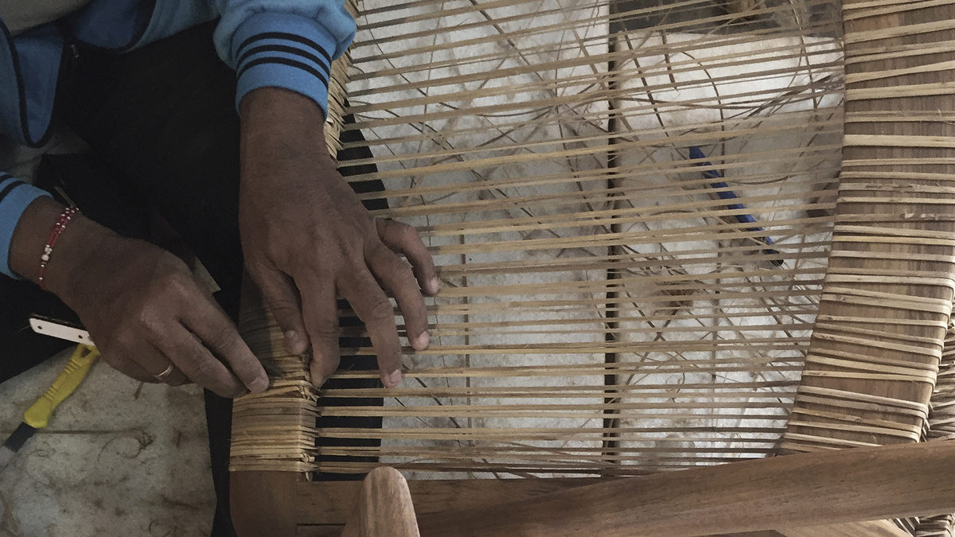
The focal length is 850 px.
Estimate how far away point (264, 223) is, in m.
0.562
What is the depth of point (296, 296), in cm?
57.6
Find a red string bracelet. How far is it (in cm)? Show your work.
Location: (53, 239)
Edges: (40, 288), (68, 208)
Size in the image = √((68 - 40)² + (288 - 208)²) = 85 px
Actual size ≈ 5.7 cm
Depth = focal length × actual size / size in the image = 850 × 5.7 / 85 = 57.0 cm
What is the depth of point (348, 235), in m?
0.559
